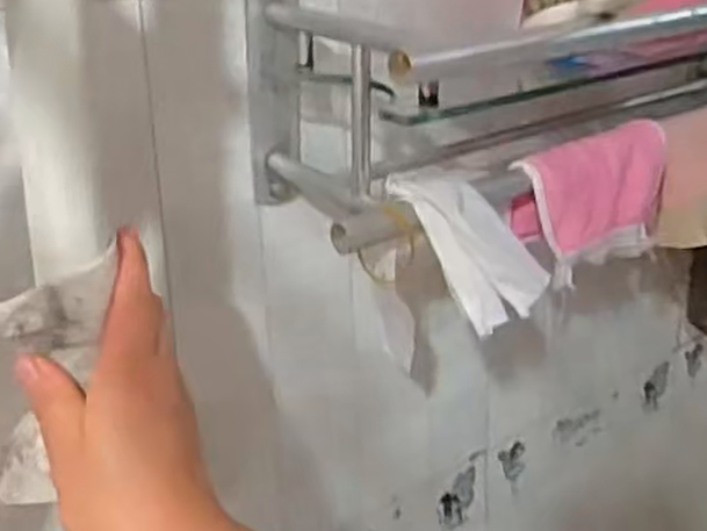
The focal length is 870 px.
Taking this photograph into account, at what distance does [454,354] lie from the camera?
0.766 meters

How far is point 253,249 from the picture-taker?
2.006 ft

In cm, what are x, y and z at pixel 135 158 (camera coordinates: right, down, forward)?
(-13.9, -6.9, 54.2)

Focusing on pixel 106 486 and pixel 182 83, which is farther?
pixel 182 83

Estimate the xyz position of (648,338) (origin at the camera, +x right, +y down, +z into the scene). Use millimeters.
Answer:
(317, 74, 964)

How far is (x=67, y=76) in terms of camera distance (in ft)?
1.118

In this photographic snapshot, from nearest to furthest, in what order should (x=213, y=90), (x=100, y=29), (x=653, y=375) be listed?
(x=100, y=29) → (x=213, y=90) → (x=653, y=375)

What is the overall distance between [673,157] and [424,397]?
11.20 inches

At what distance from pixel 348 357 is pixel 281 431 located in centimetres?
7.6

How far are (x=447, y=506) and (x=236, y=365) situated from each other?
0.300 meters

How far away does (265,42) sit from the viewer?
55.8 cm

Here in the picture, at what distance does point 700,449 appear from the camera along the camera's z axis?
1.133 meters

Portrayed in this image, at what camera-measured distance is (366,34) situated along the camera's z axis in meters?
0.471

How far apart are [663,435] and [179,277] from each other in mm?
722

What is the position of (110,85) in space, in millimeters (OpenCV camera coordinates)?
(-149, -111, 517)

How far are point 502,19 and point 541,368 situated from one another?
40.6 cm

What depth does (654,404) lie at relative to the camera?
40.64 inches

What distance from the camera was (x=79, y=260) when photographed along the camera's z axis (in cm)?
36.9

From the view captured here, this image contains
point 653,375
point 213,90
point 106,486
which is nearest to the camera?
point 106,486

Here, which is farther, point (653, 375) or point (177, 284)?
point (653, 375)

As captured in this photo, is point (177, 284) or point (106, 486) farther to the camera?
point (177, 284)

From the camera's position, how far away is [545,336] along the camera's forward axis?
2.759 ft

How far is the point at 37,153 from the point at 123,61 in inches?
7.13
